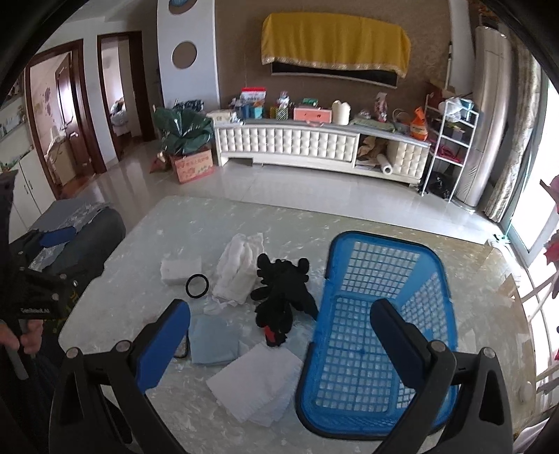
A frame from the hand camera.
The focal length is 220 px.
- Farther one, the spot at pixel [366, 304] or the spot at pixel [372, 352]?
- the spot at pixel [366, 304]
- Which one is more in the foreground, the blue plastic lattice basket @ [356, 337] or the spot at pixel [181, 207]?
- the blue plastic lattice basket @ [356, 337]
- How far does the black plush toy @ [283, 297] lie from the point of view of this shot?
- 296 mm
